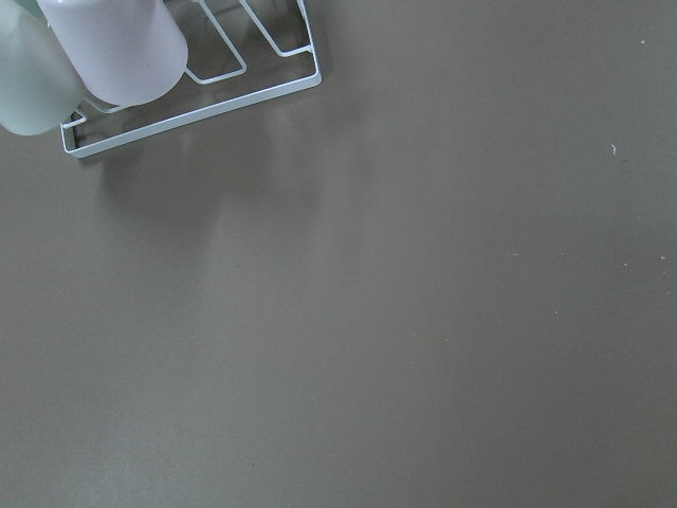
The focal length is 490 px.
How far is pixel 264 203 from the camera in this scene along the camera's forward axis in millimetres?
398

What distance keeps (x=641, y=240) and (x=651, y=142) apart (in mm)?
73

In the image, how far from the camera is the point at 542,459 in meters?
0.340

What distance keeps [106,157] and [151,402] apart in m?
0.213

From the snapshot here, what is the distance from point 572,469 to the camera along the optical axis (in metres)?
0.336

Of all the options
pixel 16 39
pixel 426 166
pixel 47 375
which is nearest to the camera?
pixel 16 39

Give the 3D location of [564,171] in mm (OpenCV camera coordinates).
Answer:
(167, -63, 364)

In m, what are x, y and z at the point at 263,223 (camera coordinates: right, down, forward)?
(-0.061, -0.027, 0.396)

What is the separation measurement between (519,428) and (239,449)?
0.207 m

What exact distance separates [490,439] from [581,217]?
0.567 feet

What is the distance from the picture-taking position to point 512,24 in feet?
1.264

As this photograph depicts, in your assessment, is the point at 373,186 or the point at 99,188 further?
the point at 99,188

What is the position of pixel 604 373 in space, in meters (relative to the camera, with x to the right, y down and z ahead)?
(0.184, 0.081, 0.342)

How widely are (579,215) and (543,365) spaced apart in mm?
112

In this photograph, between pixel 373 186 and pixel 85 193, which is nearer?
pixel 373 186

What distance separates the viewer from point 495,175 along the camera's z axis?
0.372 m

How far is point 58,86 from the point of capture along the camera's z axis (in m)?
0.324

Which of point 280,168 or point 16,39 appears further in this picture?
point 280,168

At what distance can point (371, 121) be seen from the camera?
1.290 ft

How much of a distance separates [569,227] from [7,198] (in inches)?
18.57

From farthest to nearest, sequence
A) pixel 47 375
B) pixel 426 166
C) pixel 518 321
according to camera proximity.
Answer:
pixel 47 375 → pixel 426 166 → pixel 518 321

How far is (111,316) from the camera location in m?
0.407

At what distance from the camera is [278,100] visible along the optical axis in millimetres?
409
